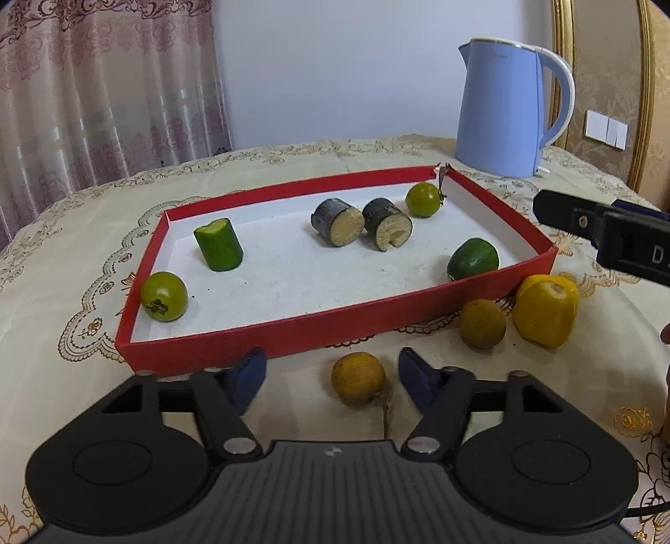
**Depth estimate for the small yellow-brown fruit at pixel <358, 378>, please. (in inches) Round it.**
6 in.

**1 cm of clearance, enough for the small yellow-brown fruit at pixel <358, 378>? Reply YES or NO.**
NO.

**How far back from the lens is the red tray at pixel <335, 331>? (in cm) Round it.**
17 cm.

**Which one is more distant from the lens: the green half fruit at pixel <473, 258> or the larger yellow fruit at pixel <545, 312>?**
The green half fruit.

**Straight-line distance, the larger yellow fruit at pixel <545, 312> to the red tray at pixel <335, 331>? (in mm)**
131 mm.

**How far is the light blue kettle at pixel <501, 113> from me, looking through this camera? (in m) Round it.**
0.39 m.

